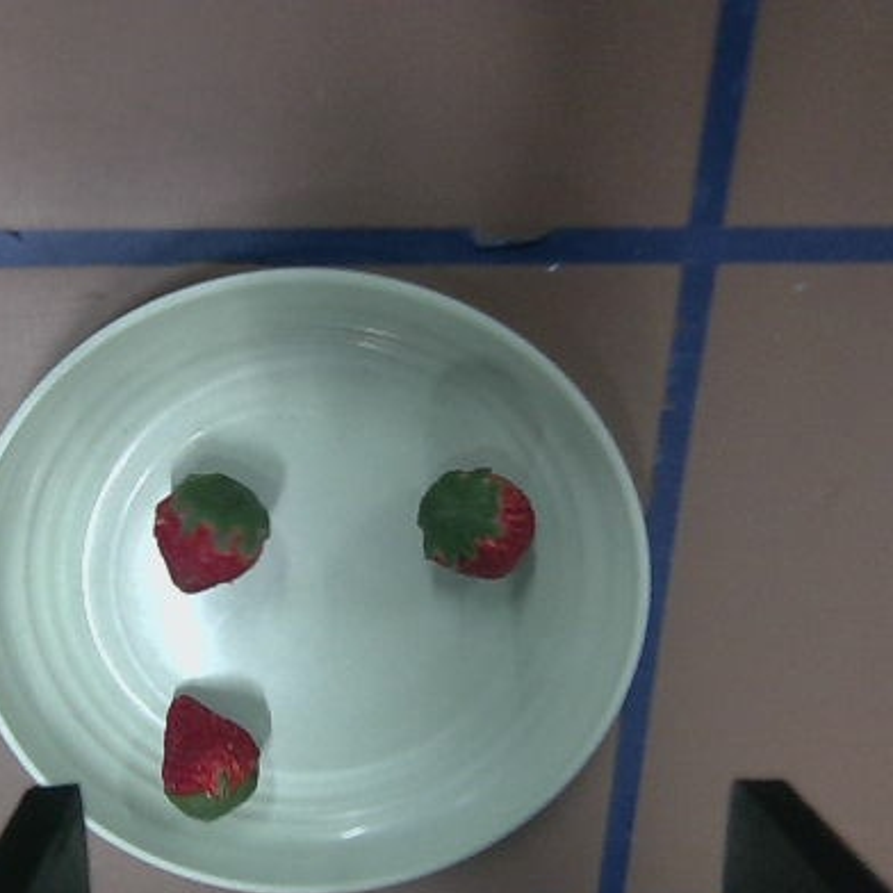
end effector advance needed to reach the plate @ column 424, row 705: 7.0 in
the strawberry @ column 474, row 518 distance from lens: 11.5 in
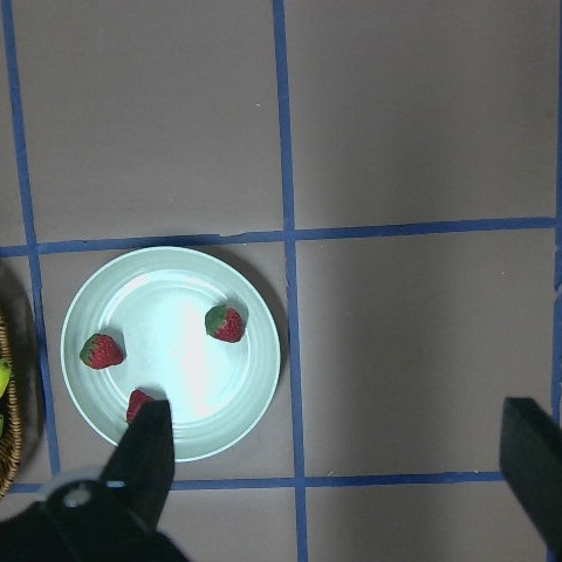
end effector advance needed to reach the plate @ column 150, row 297: 13.3 in
the strawberry @ column 101, row 351 distance from lens: 19.3 in
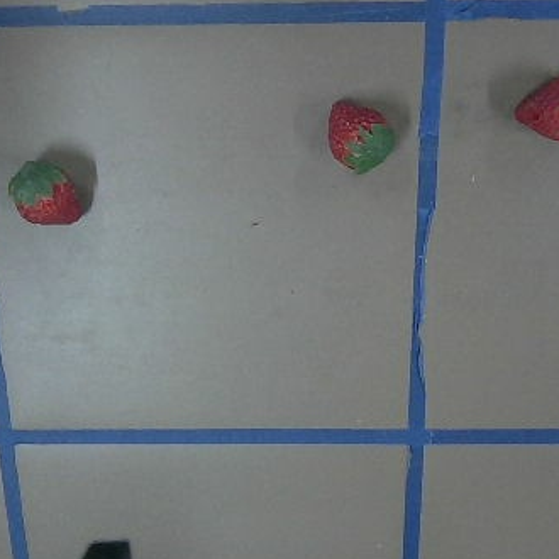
end effector advance needed to reach the strawberry @ column 554, row 109: 9.3 in
